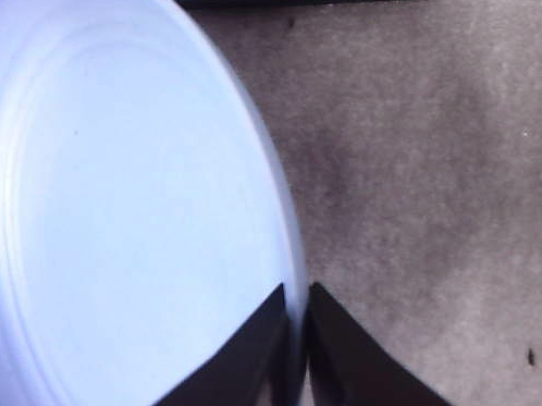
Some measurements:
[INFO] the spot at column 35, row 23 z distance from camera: 17.4 cm.
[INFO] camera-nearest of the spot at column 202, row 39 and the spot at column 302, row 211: The spot at column 202, row 39.
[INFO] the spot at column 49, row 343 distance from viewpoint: 21.7 cm.
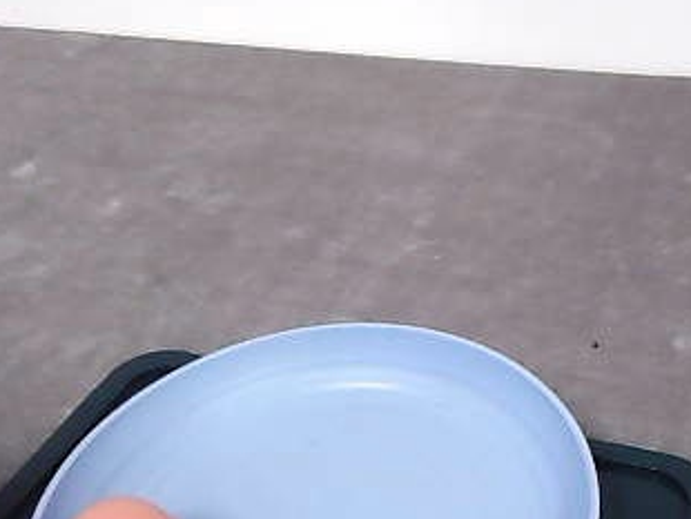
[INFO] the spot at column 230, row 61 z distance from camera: 75.9 cm.
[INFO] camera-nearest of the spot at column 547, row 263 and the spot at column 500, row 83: The spot at column 547, row 263.
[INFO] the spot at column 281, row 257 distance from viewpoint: 53.9 cm.
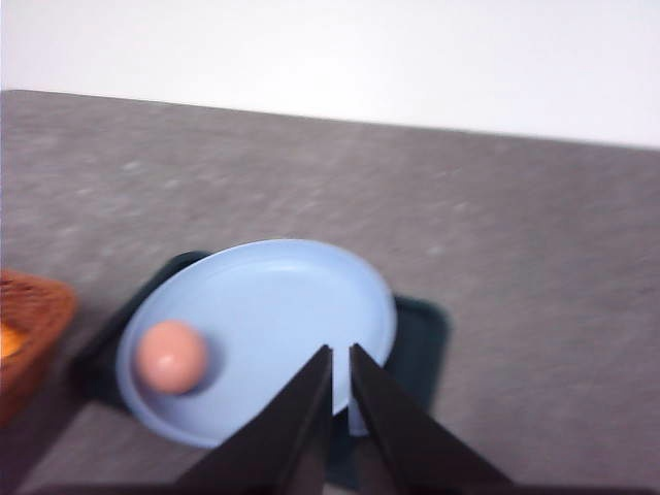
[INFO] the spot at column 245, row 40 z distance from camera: 68.4 cm.
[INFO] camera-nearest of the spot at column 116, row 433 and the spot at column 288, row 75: The spot at column 116, row 433.
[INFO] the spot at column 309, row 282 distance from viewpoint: 41.5 cm.
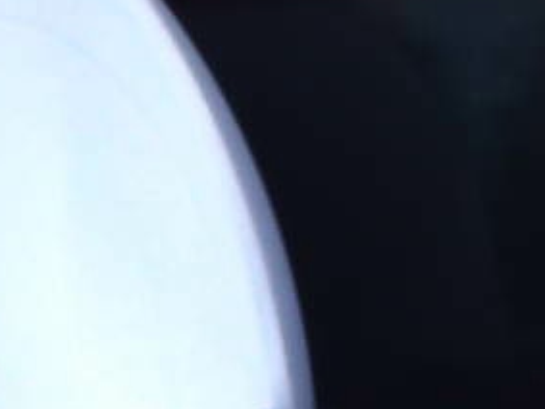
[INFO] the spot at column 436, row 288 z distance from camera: 12.5 cm.
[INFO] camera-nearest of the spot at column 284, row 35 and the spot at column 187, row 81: The spot at column 187, row 81.
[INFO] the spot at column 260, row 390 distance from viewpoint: 13.0 cm.
